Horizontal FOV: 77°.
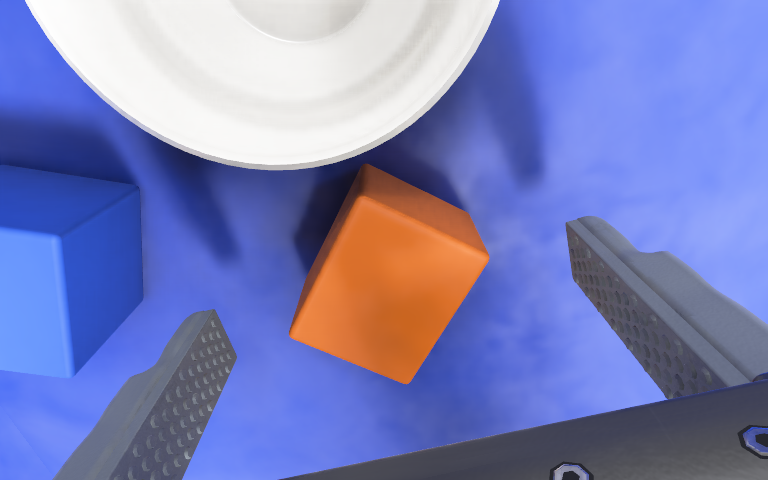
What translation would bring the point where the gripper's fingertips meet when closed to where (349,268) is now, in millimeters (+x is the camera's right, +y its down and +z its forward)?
(-13, -8, -6)

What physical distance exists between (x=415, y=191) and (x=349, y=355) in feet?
0.199

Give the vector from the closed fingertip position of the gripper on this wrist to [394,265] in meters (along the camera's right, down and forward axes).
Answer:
(0.001, -0.009, -0.006)

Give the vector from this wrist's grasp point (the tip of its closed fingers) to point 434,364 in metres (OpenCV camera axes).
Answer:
(0.020, 0.037, 0.057)

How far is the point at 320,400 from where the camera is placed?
0.710 ft

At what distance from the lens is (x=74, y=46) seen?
0.355 ft

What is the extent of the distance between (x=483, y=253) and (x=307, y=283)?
64 millimetres

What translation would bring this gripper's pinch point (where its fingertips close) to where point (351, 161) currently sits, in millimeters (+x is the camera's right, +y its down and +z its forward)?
(-14, -45, 22)

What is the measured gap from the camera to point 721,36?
0.519 ft

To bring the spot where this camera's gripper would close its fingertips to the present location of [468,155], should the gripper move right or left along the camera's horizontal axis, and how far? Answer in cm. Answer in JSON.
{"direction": "right", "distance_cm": 2.8}

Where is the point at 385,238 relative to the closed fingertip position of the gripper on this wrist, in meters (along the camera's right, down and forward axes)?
(-0.002, -0.017, -0.009)

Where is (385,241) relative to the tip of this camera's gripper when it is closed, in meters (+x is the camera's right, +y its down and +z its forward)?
(-0.002, -0.016, -0.009)

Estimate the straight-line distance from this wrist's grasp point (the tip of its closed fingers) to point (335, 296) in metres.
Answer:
0.018

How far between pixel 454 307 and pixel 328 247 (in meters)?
0.044

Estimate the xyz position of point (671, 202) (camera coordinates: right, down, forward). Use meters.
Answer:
(0.108, -0.014, 0.180)

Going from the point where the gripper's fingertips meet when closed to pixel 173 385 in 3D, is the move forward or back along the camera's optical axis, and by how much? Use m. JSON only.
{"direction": "back", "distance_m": 0.030}

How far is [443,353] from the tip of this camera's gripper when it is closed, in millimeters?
68

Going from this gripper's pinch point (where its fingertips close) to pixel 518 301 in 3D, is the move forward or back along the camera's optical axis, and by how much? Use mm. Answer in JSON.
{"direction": "forward", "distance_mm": 45}

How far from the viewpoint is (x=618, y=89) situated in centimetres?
16.4

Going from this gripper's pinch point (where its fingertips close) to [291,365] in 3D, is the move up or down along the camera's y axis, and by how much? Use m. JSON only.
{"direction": "down", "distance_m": 0.038}
